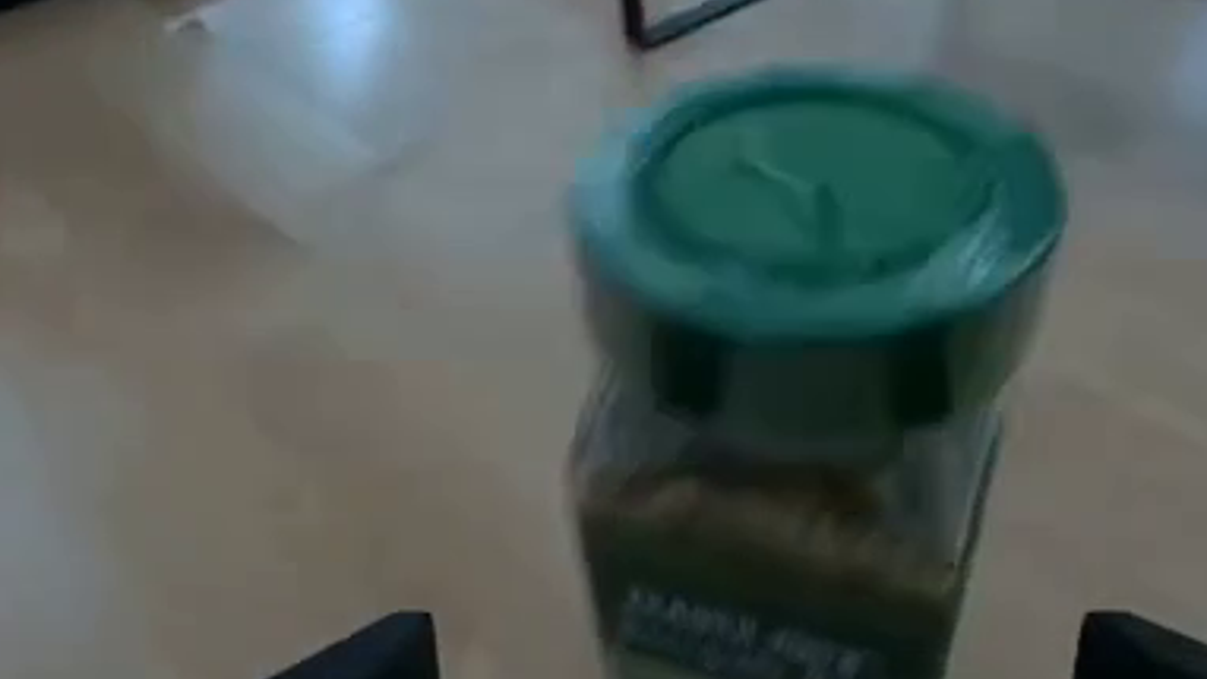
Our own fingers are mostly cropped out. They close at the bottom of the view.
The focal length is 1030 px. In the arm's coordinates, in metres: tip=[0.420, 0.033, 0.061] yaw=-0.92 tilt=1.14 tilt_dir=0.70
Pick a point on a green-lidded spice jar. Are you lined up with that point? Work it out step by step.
Green-lidded spice jar: pixel (823, 206)
Where the gripper would land if lowered straight down: (759, 651)
Offset right in the image ≈ 0.010 m
Offset up in the image ≈ 0.024 m
Image right, in the arm's axes = (cos(yaw), sin(yaw)) = (cos(-0.92), sin(-0.92)) = (0.606, -0.796)
Image up, in the arm's axes = (-sin(yaw), cos(yaw)) = (0.796, 0.606)
Move = offset right · image right + offset up · image up = 0.010 · (0.606, -0.796) + 0.024 · (0.796, 0.606) = (0.025, 0.007) m
New position = tip + move = (0.420, 0.033) + (0.025, 0.007) = (0.445, 0.040) m
Length of the move = √(0.025² + 0.007²) = 0.026 m
Lined up (within 0.02 m)? 0.026 ≥ 0.02, so no
